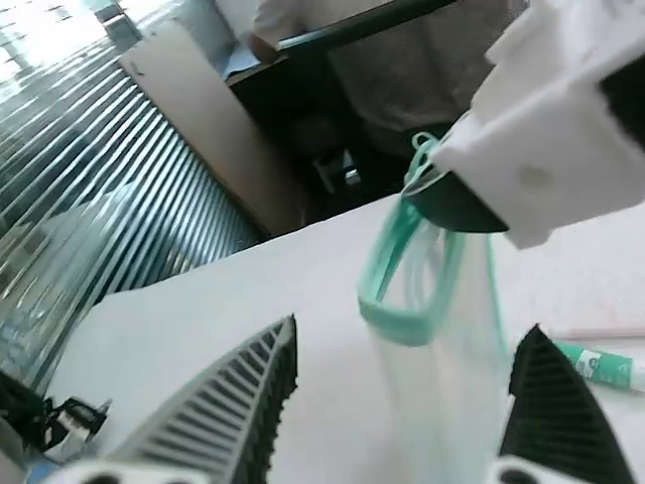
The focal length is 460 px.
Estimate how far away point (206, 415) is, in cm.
9.4
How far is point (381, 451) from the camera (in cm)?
32.4
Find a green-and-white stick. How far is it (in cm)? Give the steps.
Position in the image: (605, 366)
Edges: (595, 382), (602, 351)
Size in the image = sqrt((602 - 595)**2 + (382 - 351)**2) = 32 px
Actual size ~ 2.2 cm
Distance from the camera = focal length * actual size / size in the image = 460 * 2.2 / 32 = 31.6 cm
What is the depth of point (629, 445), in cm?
27.1
